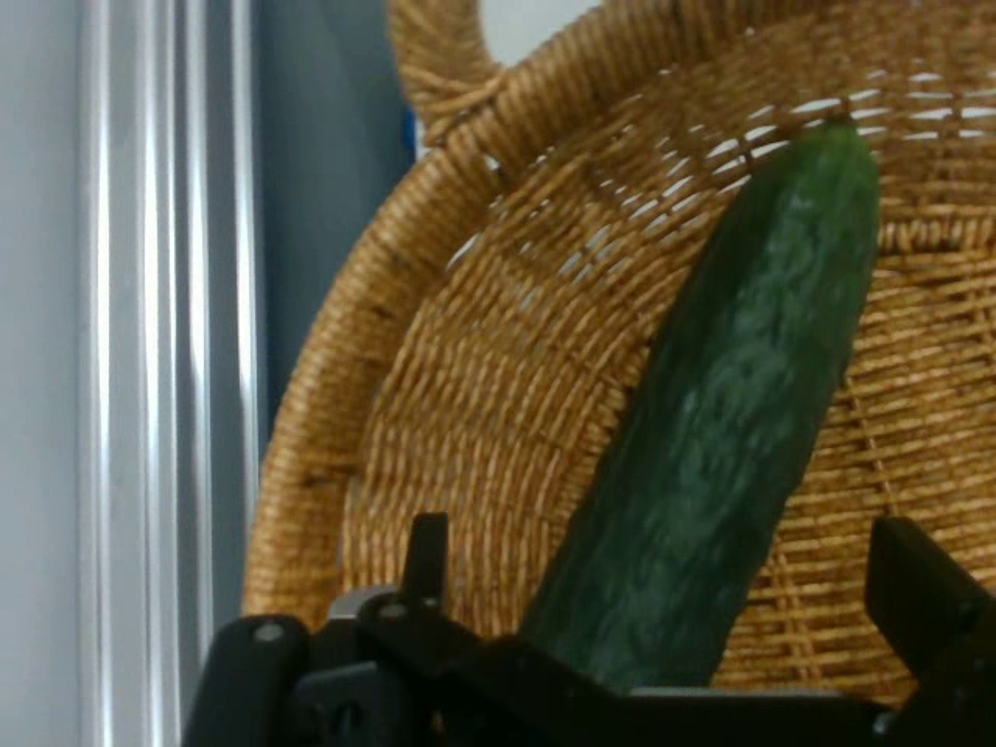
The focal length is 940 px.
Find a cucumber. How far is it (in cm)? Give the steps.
Location: (733, 403)
Edge pixels: (646, 369), (814, 447)
Span in pixels = sqrt((814 - 646)**2 + (447 - 369)**2) = 185 px
True span ~ 3.8 cm
Depth = focal length * true span / span in pixels = 940 * 3.8 / 185 = 19.3 cm
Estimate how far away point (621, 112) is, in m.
0.200
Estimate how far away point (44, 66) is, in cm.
42.7
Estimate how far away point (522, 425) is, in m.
0.239
